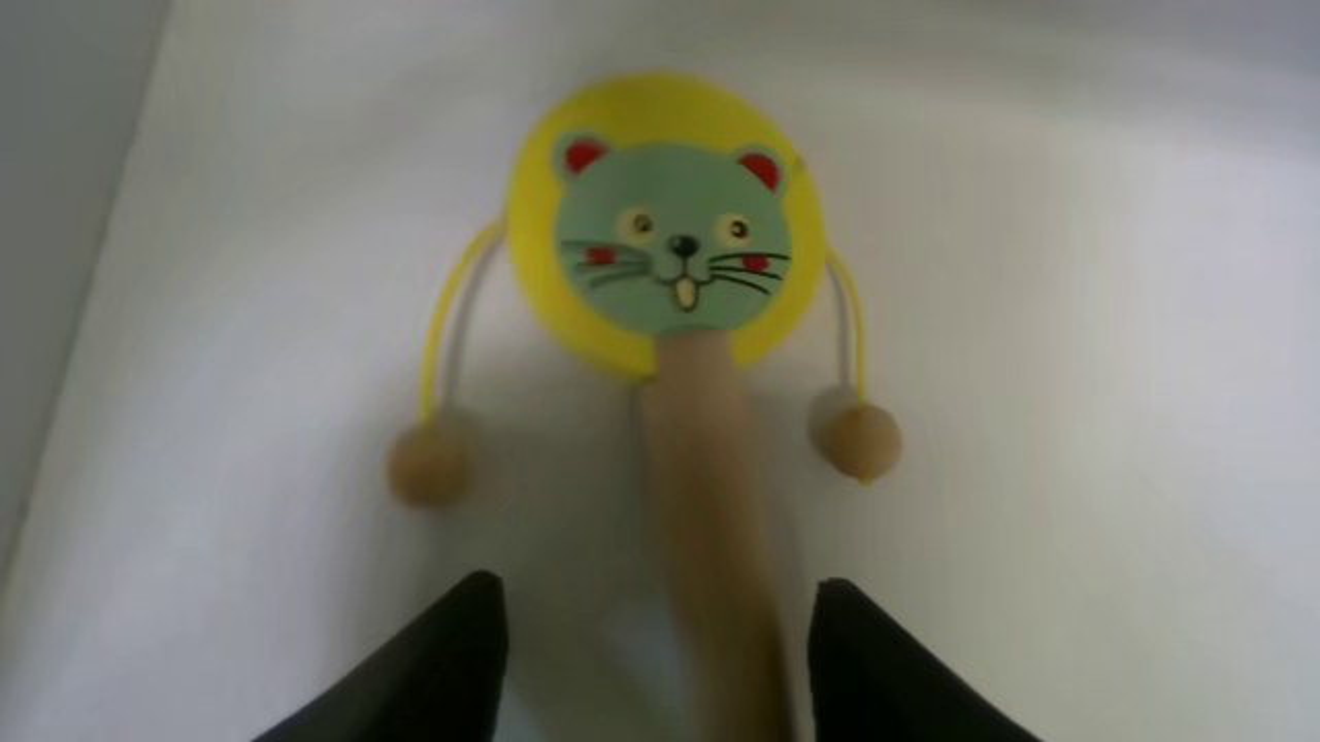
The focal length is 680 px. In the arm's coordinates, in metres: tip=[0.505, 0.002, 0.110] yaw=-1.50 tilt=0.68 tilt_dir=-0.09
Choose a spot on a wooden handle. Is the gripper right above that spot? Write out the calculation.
Wooden handle: pixel (708, 514)
Spot straight below the gripper: (654, 580)
Error right in the image ≈ 0.007 m
Error up in the image ≈ 0.011 m
Image right, in the arm's axes = (cos(yaw), sin(yaw)) = (cos(-1.50), sin(-1.50)) = (0.071, -0.997)
Image up, in the arm's axes = (-sin(yaw), cos(yaw)) = (0.997, 0.071)
Move = error right × image right + error up × image up = 0.007 × (0.071, -0.997) + 0.011 × (0.997, 0.071) = (0.011, -0.006) m
Goal = tip + move = (0.505, 0.002) + (0.011, -0.006) = (0.516, -0.004) m
Length of the move = √(0.011² + (-0.006)²) = 0.013 m
Lined up (within 0.02 m)? 0.013 < 0.02, so yes
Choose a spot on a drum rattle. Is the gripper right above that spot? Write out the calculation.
Drum rattle: pixel (675, 233)
Spot straight below the gripper: (654, 580)
Error right in the image ≈ 0.001 m
Error up in the image ≈ 0.055 m
Image right, in the arm's axes = (cos(yaw), sin(yaw)) = (cos(-1.50), sin(-1.50)) = (0.071, -0.997)
Image up, in the arm's axes = (-sin(yaw), cos(yaw)) = (0.997, 0.071)
Move = error right × image right + error up × image up = 0.001 × (0.071, -0.997) + 0.055 × (0.997, 0.071) = (0.055, 0.003) m
Goal = tip + move = (0.505, 0.002) + (0.055, 0.003) = (0.560, 0.005) m
Length of the move = √(0.055² + 0.003²) = 0.055 m
Lined up (within 0.02 m)? 0.055 ≥ 0.02, so no
